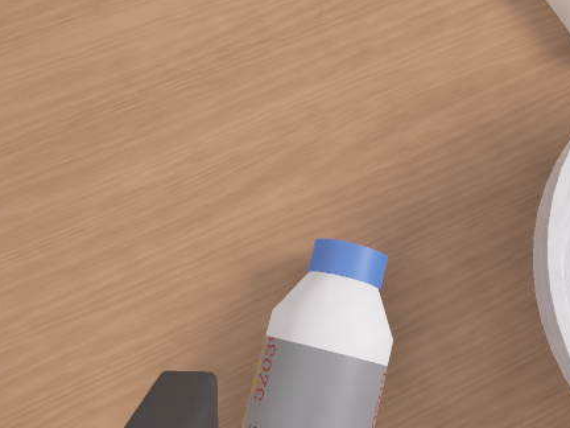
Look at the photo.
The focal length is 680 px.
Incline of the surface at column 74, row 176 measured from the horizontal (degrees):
0
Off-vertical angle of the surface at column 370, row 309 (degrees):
46
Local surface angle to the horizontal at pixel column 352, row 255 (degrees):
1
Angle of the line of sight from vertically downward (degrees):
11
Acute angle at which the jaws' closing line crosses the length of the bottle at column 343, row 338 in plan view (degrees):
78
